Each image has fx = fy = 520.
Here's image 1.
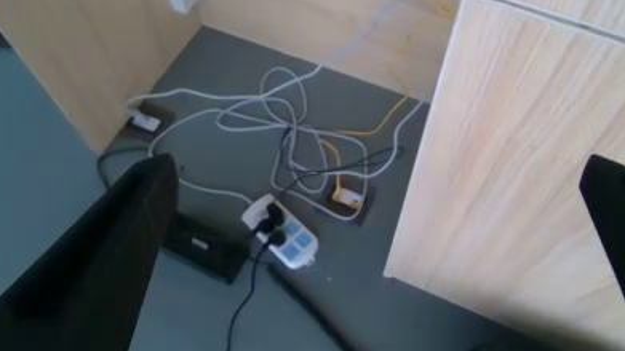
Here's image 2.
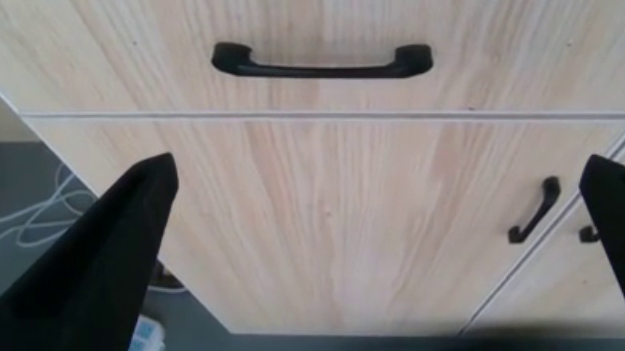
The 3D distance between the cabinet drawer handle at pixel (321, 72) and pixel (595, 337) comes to 926 millimetres.
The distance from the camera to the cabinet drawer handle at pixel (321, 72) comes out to 308 millimetres.
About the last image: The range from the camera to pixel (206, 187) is 473 millimetres.
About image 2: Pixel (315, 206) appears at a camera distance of 501 millimetres.
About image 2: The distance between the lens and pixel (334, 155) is 417 millimetres.
